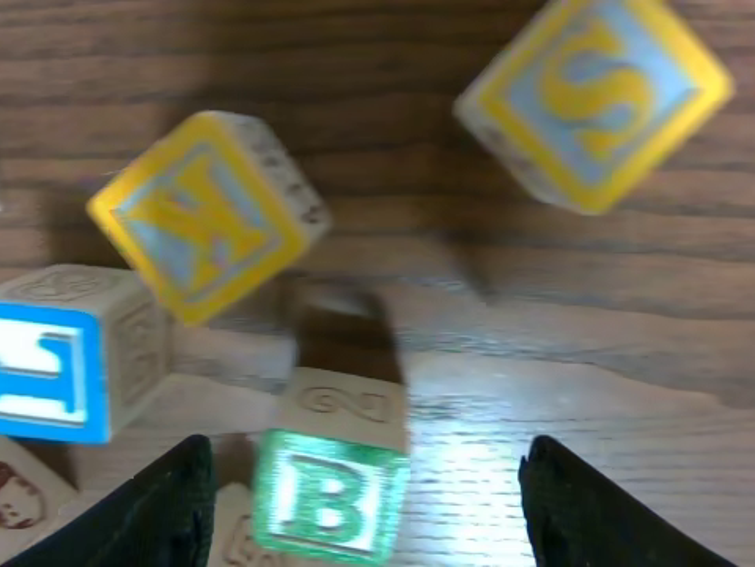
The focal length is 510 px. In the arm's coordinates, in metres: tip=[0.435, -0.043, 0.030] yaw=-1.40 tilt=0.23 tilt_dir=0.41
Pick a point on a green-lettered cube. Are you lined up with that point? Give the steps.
Green-lettered cube: at (334, 459)
Spot straight below the gripper: (361, 440)
Gap right in the image ≈ -0.006 m
Gap up in the image ≈ -0.004 m
Image right, in the arm's axes = (cos(yaw), sin(yaw)) = (cos(-1.40), sin(-1.40)) = (0.170, -0.985)
Image up, in the arm's axes = (-sin(yaw), cos(yaw)) = (0.985, 0.170)
Move = gap right · image right + gap up · image up = -0.006 · (0.170, -0.985) + (-0.004) · (0.985, 0.170) = (-0.005, 0.005) m
New position = tip + move = (0.435, -0.043) + (-0.005, 0.005) = (0.430, -0.038) m
Distance to move = √((-0.005)² + 0.005²) = 0.007 m
Lined up (within 0.02 m)? 0.007 < 0.02, so yes
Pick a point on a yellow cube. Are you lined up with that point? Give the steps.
Yellow cube: at (211, 214)
Spot straight below the gripper: (361, 440)
Gap right in the image ≈ -0.027 m
Gap up in the image ≈ 0.045 m
Image right, in the arm's axes = (cos(yaw), sin(yaw)) = (cos(-1.40), sin(-1.40)) = (0.170, -0.985)
Image up, in the arm's axes = (-sin(yaw), cos(yaw)) = (0.985, 0.170)
Move = gap right · image right + gap up · image up = -0.027 · (0.170, -0.985) + 0.045 · (0.985, 0.170) = (0.040, 0.034) m
New position = tip + move = (0.435, -0.043) + (0.040, 0.034) = (0.475, -0.009) m
Distance to move = √(0.040² + 0.034²) = 0.052 m
Lined up (within 0.02 m)? 0.052 ≥ 0.02, so no
